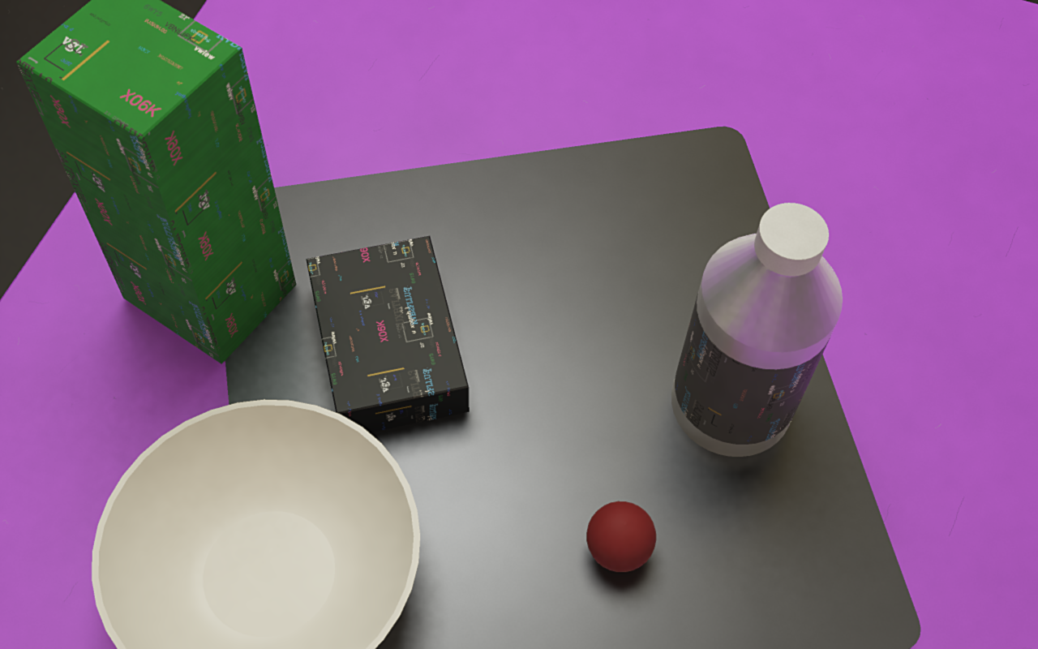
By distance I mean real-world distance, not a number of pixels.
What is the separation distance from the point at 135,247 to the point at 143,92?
117 millimetres

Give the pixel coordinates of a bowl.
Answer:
[257, 535]

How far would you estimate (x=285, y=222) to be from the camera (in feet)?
2.438

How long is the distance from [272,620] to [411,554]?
8.1cm

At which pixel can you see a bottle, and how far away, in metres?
(757, 333), 0.575 metres

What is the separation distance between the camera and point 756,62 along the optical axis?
81.8 centimetres

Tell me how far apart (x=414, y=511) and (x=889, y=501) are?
249mm

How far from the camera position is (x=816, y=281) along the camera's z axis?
56.8 cm

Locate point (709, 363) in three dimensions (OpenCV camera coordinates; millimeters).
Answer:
(92, 19, 612)

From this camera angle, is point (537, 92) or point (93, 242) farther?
point (537, 92)

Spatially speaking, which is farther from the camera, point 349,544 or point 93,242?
point 93,242

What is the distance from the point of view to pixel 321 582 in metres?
0.628

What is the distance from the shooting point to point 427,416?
2.213 ft

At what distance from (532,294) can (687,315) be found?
88mm

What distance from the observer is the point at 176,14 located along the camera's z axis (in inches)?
22.21

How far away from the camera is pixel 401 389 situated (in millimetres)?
655

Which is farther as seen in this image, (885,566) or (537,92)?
(537,92)

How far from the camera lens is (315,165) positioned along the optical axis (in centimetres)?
76.6

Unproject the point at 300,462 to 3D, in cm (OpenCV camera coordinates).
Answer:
(-11.1, 7.0, 64.7)
